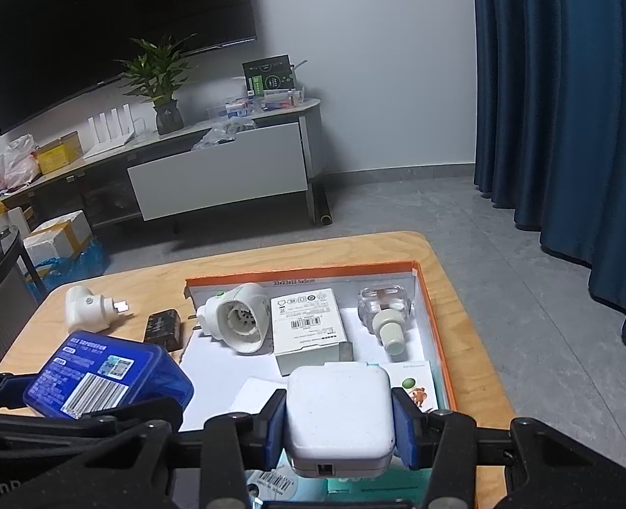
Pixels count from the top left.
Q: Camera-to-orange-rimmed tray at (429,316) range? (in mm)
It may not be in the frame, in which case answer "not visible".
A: Approx. 268 mm
